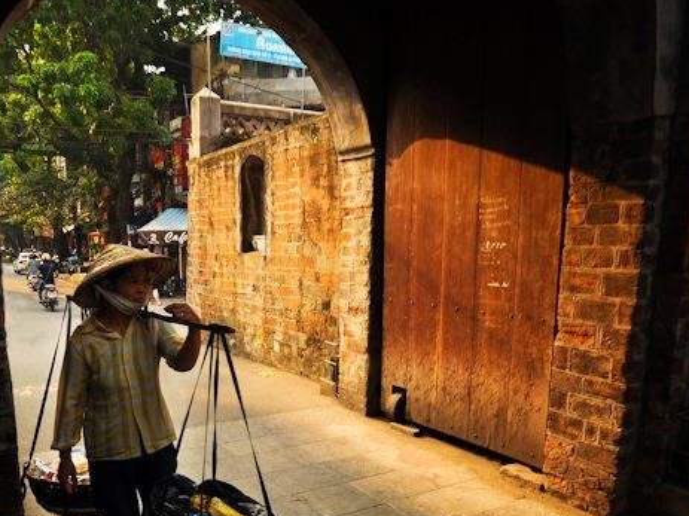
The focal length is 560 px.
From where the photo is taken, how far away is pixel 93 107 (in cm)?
1561

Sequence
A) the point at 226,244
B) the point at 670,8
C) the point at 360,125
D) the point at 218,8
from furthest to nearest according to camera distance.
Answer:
the point at 218,8 > the point at 226,244 > the point at 360,125 > the point at 670,8

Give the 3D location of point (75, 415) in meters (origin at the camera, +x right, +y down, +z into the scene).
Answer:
(-1.16, 0.68, 2.27)

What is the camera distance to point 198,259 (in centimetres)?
954

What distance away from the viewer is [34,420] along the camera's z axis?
521 centimetres

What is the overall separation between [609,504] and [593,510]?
0.39 feet

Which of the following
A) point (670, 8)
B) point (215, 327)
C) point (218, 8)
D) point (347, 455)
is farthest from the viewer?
point (218, 8)

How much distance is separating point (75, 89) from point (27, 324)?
693 cm

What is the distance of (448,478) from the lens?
4197 millimetres

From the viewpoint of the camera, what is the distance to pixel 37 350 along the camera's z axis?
884cm

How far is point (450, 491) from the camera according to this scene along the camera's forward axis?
396 centimetres

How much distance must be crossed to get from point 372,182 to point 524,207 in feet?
5.32

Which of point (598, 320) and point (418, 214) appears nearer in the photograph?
point (598, 320)

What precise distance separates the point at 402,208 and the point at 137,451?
11.4ft

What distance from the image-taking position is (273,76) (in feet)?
85.5

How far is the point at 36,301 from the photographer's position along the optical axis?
1675cm

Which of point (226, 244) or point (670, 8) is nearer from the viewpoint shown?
point (670, 8)

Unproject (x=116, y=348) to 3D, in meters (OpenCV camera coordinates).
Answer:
(-0.99, 0.39, 2.33)

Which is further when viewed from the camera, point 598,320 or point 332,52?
point 332,52

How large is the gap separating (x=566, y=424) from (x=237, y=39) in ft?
75.5

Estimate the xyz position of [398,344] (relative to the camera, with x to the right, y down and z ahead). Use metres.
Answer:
(0.48, 0.83, 5.30)

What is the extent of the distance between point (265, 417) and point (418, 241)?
7.52ft

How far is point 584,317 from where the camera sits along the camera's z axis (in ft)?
12.4
